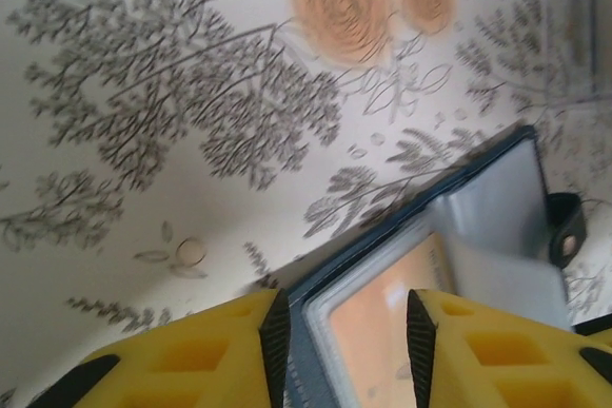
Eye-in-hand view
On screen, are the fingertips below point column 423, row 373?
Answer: No
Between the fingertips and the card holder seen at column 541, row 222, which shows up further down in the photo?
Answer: The fingertips
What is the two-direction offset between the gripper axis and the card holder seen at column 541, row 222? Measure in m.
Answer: Right 0.098m, down 0.046m
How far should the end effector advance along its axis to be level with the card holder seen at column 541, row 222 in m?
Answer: 0.099m
